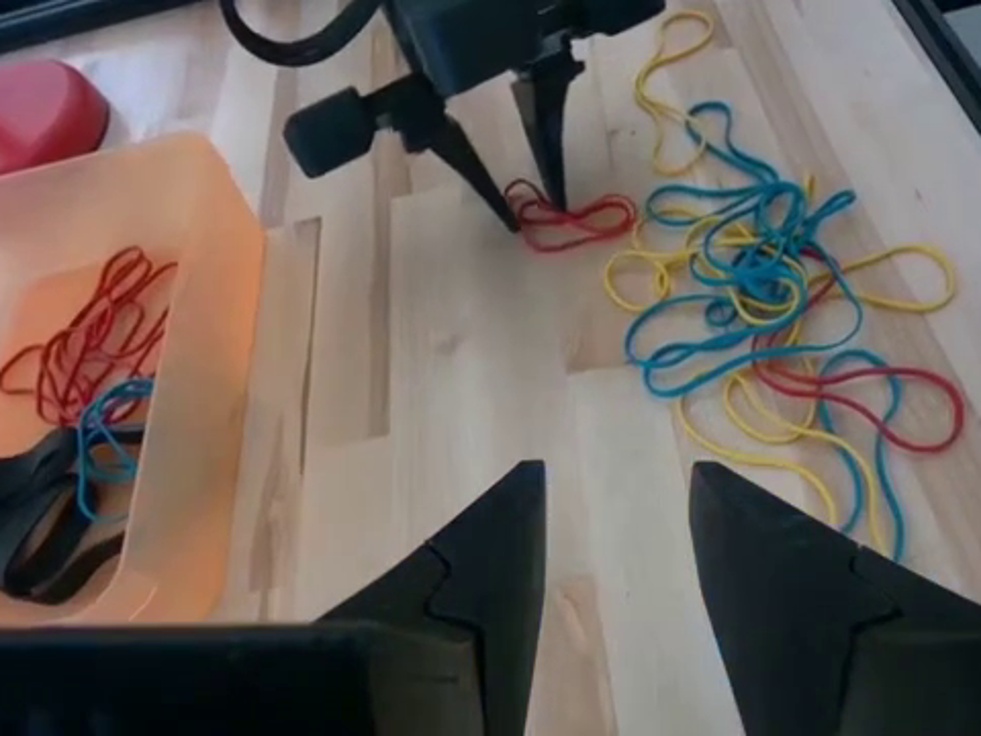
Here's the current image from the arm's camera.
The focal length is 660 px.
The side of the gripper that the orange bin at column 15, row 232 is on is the left.
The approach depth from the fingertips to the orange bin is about 29.6 cm.
